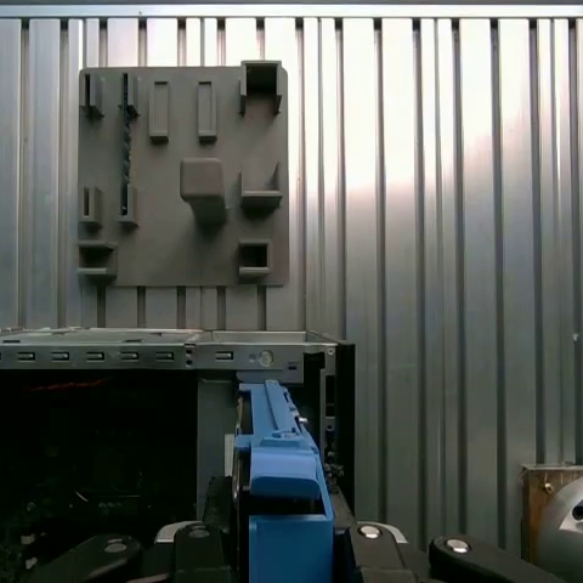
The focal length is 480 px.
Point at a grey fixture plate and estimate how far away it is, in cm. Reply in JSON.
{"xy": [148, 233], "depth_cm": 46.8}
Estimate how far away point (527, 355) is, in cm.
47.5
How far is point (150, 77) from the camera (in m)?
0.466
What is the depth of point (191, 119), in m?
0.467
